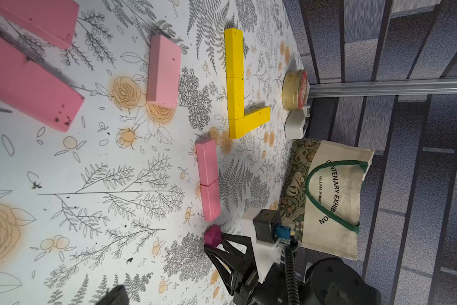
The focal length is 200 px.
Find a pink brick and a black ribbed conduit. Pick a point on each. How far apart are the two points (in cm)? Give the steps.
Pink brick: at (206, 145), depth ~ 28.3 cm
Black ribbed conduit: at (289, 262), depth ~ 22.5 cm
Difference across the image ~ 16.1 cm
Depth difference = 28.3 - 22.5 = 5.8 cm
Distance = sqrt(difference across the image**2 + depth difference**2) = sqrt(16.1**2 + 5.8**2) = 17.1 cm
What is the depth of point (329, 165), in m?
0.582
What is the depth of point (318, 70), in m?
0.721
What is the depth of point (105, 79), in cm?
17.5
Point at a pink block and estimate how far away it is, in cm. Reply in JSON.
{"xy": [17, 78], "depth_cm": 12.2}
